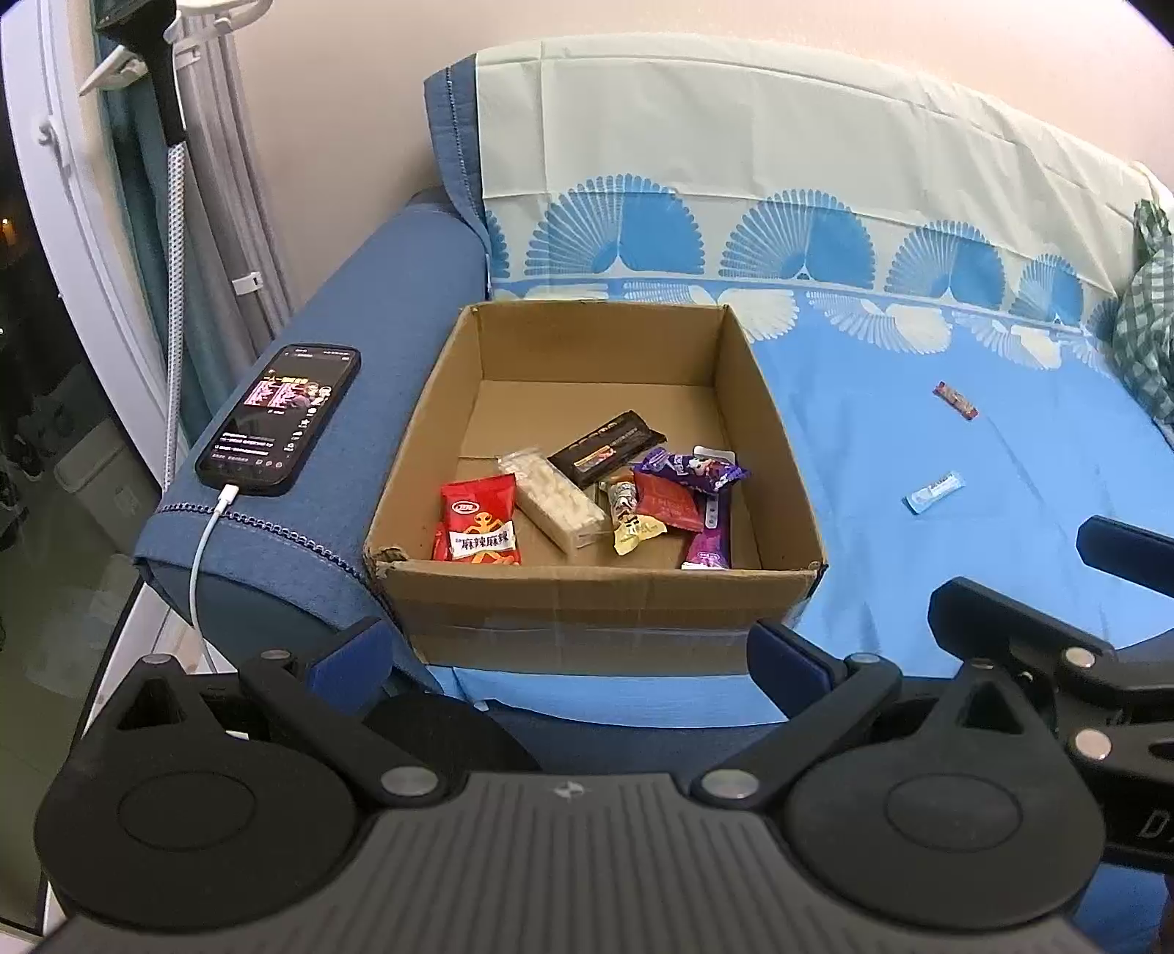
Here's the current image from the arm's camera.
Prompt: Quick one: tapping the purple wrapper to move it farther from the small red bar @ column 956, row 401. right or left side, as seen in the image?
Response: right

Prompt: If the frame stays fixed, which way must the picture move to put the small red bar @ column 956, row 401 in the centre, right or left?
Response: left

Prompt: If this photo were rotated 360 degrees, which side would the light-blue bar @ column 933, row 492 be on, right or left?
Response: right

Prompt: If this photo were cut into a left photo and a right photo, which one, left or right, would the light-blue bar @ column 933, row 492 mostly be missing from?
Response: left

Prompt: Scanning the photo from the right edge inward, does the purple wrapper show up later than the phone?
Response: no

